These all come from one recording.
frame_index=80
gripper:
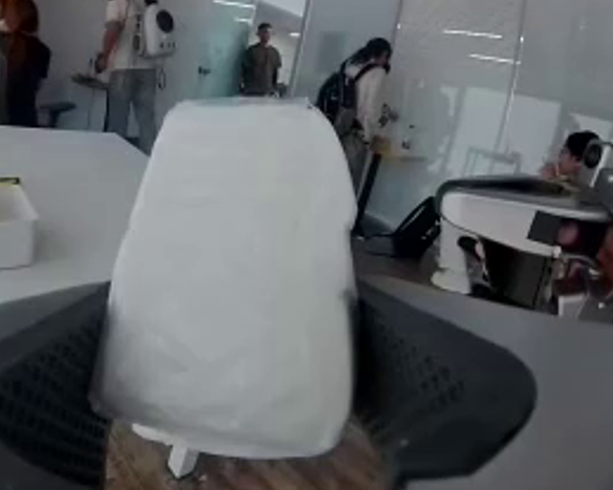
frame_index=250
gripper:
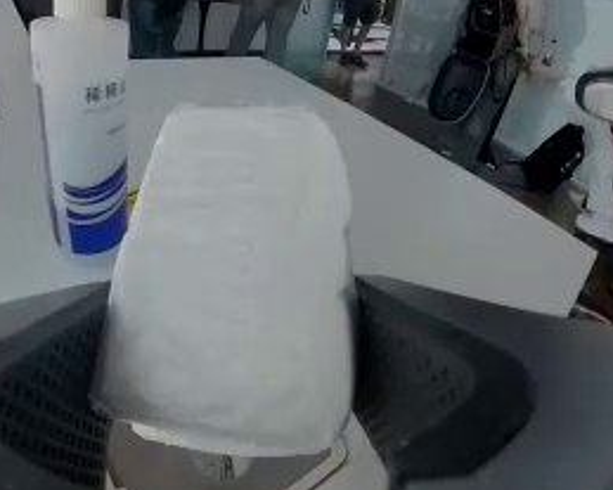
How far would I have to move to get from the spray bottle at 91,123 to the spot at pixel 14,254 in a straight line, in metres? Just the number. 0.14
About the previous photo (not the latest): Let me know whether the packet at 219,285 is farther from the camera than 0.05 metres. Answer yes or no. Yes
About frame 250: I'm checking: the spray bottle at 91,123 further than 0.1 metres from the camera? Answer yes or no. Yes
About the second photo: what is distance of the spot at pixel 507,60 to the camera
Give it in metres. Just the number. 1.64
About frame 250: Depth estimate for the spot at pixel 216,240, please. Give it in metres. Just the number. 0.08
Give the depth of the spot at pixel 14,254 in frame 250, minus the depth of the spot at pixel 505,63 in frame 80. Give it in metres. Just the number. -2.24
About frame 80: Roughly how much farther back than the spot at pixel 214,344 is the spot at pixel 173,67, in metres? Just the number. 3.15
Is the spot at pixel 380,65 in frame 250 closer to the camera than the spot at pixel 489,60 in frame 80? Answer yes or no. No
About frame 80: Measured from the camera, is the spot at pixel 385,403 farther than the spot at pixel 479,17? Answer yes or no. No
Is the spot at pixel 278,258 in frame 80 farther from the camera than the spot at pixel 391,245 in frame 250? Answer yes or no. No
